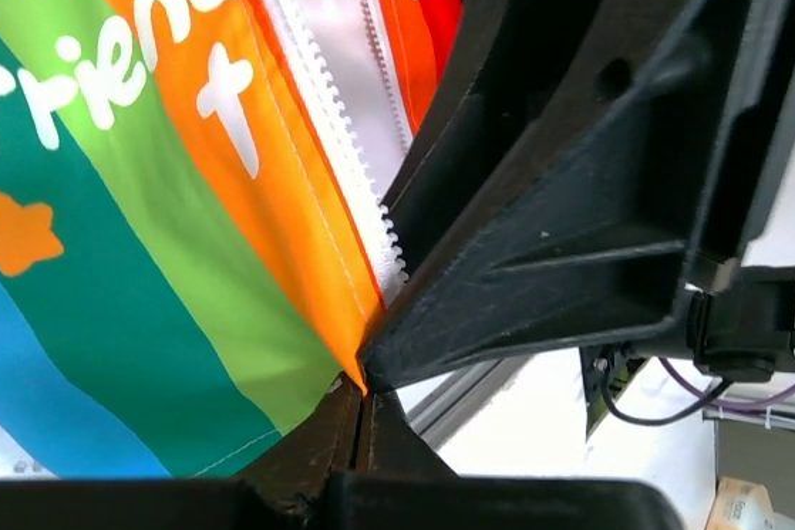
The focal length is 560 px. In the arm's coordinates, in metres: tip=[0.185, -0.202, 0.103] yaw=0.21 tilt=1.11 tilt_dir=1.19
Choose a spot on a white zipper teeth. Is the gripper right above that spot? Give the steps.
White zipper teeth: at (310, 73)
Where the gripper would land: (200, 363)
Offset right in the image ≈ -0.030 m (as if seen from straight overhead; perspective puts the point's pixel right of the landing spot)
Offset up in the image ≈ 0.071 m
Image right, in the arm's axes = (cos(yaw), sin(yaw)) = (cos(0.21), sin(0.21)) = (0.978, 0.208)
Image up, in the arm's axes = (-sin(yaw), cos(yaw)) = (-0.208, 0.978)
Move = offset right × image right + offset up × image up = -0.030 × (0.978, 0.208) + 0.071 × (-0.208, 0.978) = (-0.044, 0.063) m
Goal = tip + move = (0.185, -0.202) + (-0.044, 0.063) = (0.141, -0.139) m
Distance to move = √((-0.044)² + 0.063²) = 0.077 m
Lined up (within 0.02 m)? 0.077 ≥ 0.02, so no
